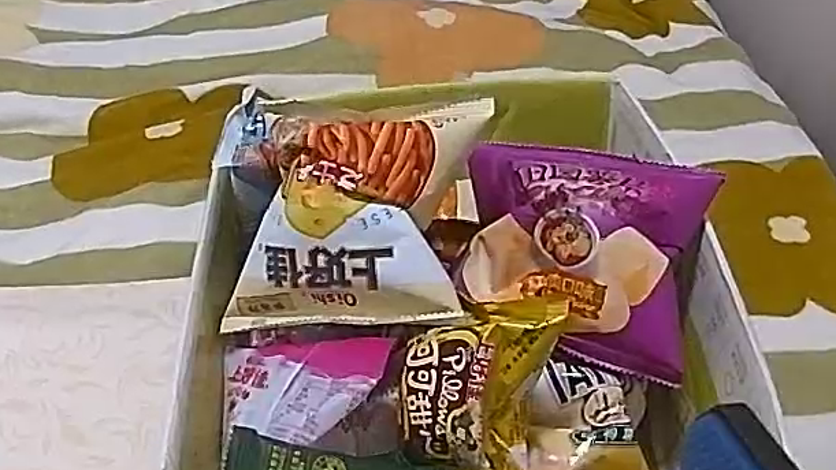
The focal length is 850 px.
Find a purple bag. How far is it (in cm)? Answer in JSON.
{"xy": [578, 224], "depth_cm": 36.6}
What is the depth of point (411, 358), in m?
0.342
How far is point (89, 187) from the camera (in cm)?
96.1
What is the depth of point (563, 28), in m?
1.157
